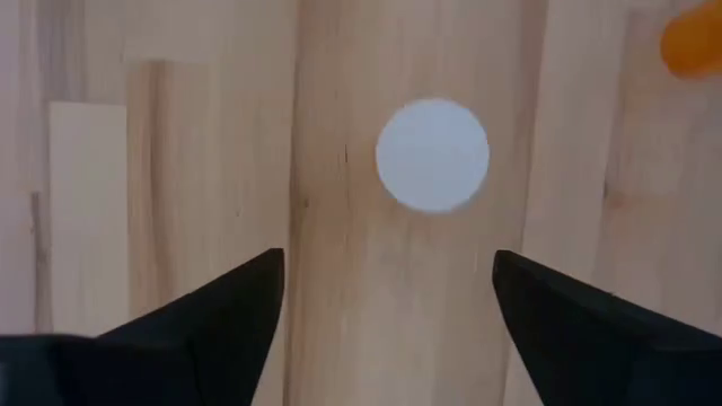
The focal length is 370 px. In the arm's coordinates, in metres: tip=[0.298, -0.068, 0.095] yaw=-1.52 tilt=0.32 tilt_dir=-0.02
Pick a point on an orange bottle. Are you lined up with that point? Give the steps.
Orange bottle: pixel (693, 33)
Where the gripper would land: (377, 234)
Error right in the image ≈ 0.166 m
Error up in the image ≈ 0.109 m
Image right, in the arm's axes = (cos(yaw), sin(yaw)) = (cos(-1.52), sin(-1.52)) = (0.051, -0.999)
Image up, in the arm's axes = (-sin(yaw), cos(yaw)) = (0.999, 0.051)
Move = error right × image right + error up × image up = 0.166 × (0.051, -0.999) + 0.109 × (0.999, 0.051) = (0.117, -0.160) m
Target = tip + move = (0.298, -0.068) + (0.117, -0.160) = (0.415, -0.228) m
Length of the move = √(0.117² + (-0.160)²) = 0.198 m
Lined up (within 0.02 m)? 0.198 ≥ 0.02, so no
